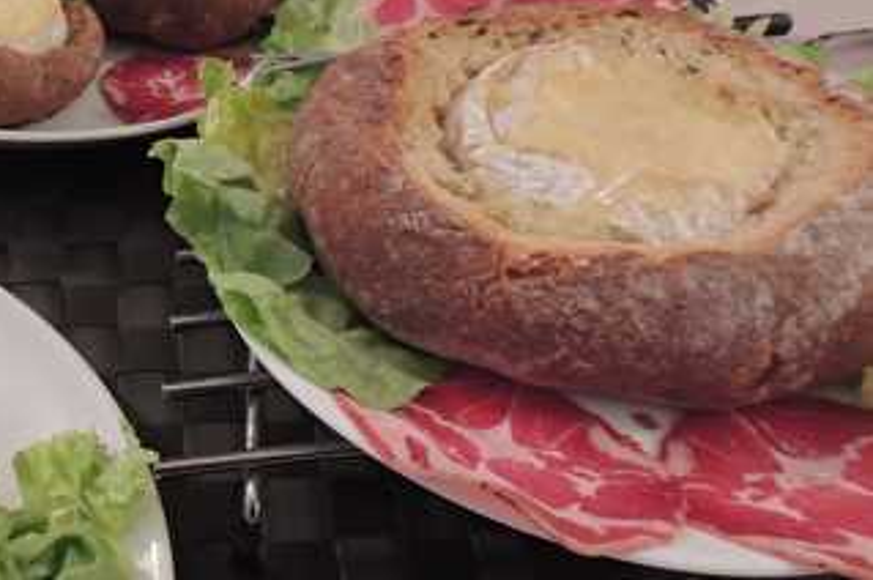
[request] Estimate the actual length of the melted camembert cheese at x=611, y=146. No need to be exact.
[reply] 11 cm
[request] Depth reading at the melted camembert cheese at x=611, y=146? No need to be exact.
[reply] 65 cm
